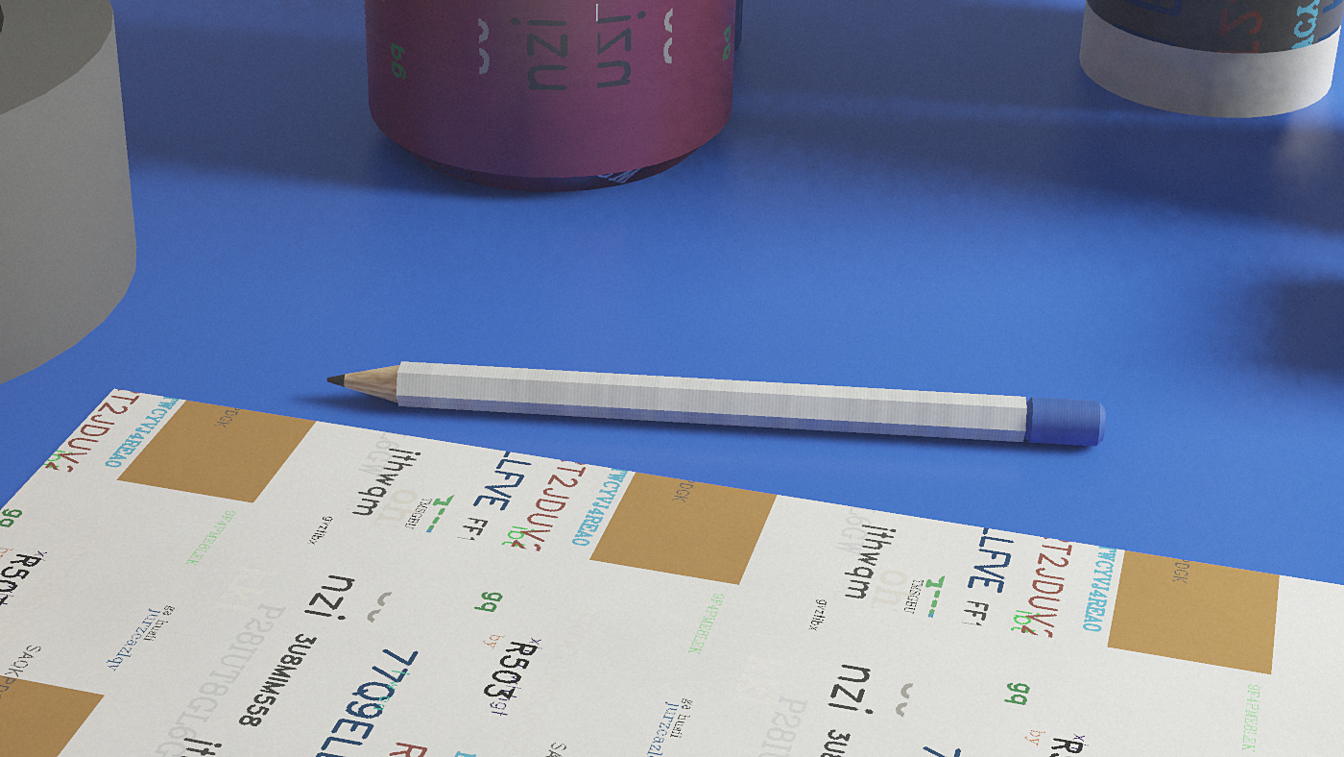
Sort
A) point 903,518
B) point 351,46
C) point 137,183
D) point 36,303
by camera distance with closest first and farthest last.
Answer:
point 903,518
point 36,303
point 137,183
point 351,46

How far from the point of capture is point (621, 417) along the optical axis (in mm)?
408

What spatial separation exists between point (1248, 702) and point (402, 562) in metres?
0.127

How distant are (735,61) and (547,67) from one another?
0.090 metres

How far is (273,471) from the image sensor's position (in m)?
0.392

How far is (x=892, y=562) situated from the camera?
37.3 cm

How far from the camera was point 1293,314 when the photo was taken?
1.467ft

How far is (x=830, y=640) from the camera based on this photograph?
355mm

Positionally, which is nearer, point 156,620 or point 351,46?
point 156,620

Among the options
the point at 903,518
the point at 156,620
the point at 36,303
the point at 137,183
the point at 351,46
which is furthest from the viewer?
the point at 351,46

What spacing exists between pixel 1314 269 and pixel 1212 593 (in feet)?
0.383

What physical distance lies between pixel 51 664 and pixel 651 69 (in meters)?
0.183

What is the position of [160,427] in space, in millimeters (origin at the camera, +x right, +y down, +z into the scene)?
(-85, 8, 403)

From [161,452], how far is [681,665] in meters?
0.101

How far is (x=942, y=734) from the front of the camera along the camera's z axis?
337 millimetres

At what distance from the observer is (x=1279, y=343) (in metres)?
0.437

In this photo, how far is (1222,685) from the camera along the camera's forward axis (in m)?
0.348

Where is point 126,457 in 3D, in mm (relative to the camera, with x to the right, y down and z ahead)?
(-89, 13, 395)

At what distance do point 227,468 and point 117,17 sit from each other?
0.204m

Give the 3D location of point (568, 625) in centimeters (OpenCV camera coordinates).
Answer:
(-1.5, 3.6, 35.7)

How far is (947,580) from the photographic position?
1.211ft

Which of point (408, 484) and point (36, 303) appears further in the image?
point (36, 303)
